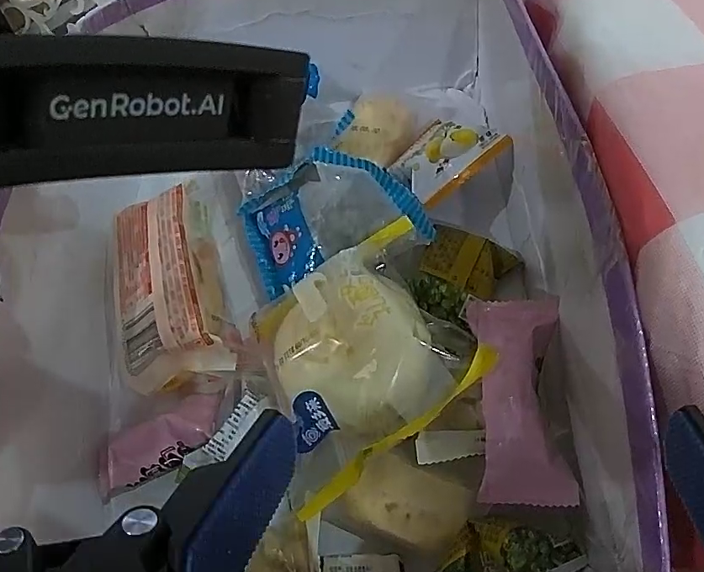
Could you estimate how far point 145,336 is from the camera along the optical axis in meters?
0.23

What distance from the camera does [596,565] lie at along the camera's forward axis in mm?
158

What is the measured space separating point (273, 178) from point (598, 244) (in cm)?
18.4

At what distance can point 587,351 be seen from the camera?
16.2cm

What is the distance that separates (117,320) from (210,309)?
1.98 inches

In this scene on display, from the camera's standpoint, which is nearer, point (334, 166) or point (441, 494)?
point (441, 494)

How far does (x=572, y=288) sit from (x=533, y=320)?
0.100 ft

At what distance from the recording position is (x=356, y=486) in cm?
21.1

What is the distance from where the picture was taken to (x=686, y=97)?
0.432 feet

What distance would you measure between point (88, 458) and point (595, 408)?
25.3cm

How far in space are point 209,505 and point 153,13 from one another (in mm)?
286

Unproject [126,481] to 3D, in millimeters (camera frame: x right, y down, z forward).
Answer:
(-123, 99, 239)

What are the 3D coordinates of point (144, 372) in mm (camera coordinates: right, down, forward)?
(-98, 39, 225)

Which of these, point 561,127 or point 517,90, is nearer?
point 561,127

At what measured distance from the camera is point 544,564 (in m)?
0.16

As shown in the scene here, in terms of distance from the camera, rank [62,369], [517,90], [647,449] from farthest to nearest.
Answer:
[62,369]
[517,90]
[647,449]

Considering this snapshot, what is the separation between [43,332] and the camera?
0.812ft

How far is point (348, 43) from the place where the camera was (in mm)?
295

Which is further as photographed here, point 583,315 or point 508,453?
point 508,453

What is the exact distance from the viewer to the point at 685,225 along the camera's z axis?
0.376 ft

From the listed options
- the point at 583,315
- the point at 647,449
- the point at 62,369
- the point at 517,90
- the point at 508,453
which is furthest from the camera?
the point at 62,369

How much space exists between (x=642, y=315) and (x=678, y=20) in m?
0.12

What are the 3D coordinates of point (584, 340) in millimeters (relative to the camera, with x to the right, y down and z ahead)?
(79, 19, 164)
